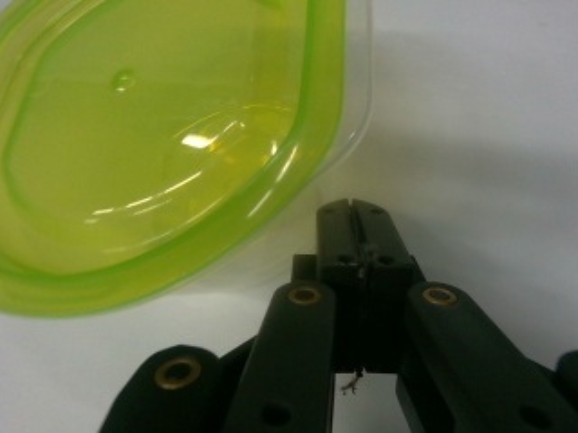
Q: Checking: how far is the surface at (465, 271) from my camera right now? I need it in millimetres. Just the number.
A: 109
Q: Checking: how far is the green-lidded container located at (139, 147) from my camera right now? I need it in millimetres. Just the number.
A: 159
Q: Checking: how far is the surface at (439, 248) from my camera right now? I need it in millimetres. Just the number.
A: 113
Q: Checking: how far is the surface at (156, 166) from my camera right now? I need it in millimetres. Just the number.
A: 150
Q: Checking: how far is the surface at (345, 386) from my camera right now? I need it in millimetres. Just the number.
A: 87
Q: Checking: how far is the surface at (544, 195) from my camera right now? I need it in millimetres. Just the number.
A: 108
